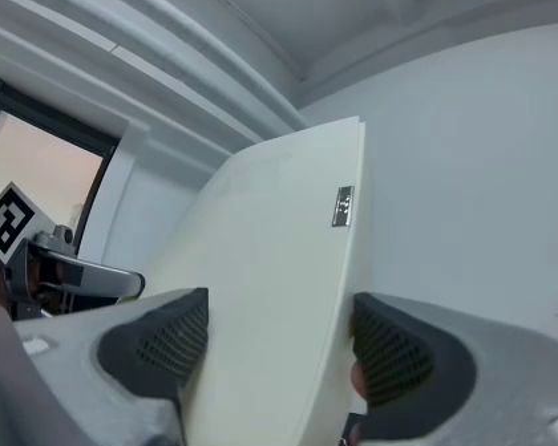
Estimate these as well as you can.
How far is the panel at column 271, row 287 from me, looking through this camera? In metres, please. It's 0.105 m away.
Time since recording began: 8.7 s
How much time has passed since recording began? 8.7 seconds
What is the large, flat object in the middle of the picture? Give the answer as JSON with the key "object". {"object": "off-white panel"}
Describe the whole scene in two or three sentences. A gripper with dark, ridged finger pads is positioned around a large, flat, off-white panel. Behind it are a plain pale wall and ceiling, with pipes or ledges running along the upper left. At the left edge there is a dark-framed opening and part of another device with a black-and-white square marker.
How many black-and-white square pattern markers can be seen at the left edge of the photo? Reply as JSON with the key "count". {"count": 1}
